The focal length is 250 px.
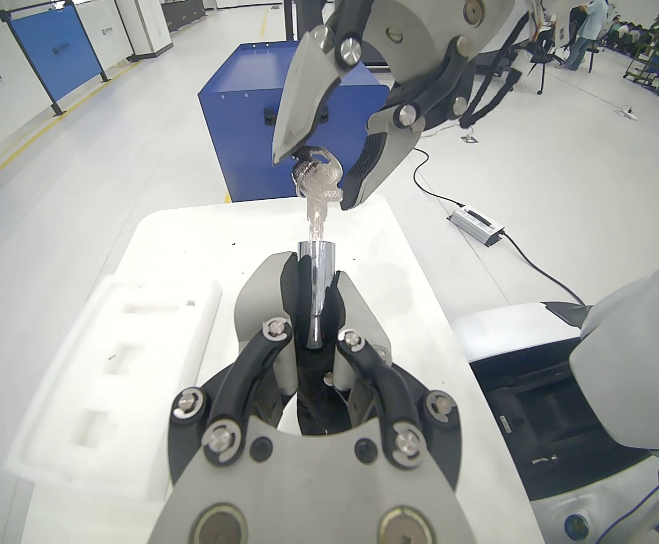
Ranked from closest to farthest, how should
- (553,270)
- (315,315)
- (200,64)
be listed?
(315,315)
(553,270)
(200,64)

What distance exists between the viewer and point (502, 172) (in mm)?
1822

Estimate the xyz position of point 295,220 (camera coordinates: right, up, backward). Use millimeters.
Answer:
(-45, 129, -566)

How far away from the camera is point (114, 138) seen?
228.3cm

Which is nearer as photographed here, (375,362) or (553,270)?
(375,362)

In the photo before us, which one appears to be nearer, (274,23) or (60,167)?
(60,167)

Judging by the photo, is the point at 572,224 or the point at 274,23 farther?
the point at 274,23

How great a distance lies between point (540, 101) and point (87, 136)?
528.7cm

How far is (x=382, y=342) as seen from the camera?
0.089m

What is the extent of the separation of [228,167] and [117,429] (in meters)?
0.573

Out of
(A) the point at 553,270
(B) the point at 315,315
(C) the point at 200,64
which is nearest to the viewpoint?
(B) the point at 315,315

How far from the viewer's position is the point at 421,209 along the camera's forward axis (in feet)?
5.103

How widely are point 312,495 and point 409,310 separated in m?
0.398

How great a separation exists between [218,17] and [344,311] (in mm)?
8369

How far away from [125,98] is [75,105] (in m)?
0.803

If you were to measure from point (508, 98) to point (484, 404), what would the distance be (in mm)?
4146

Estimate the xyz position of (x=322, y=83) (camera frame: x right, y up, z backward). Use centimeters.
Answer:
(0.3, 7.7, -9.5)

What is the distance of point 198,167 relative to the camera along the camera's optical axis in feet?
6.181

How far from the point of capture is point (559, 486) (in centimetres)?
45.3

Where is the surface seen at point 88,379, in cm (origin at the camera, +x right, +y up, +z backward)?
(-31.1, -14.0, -31.7)

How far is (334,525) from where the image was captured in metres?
0.046

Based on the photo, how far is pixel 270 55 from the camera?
76.4cm

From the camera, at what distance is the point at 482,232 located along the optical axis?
1330mm
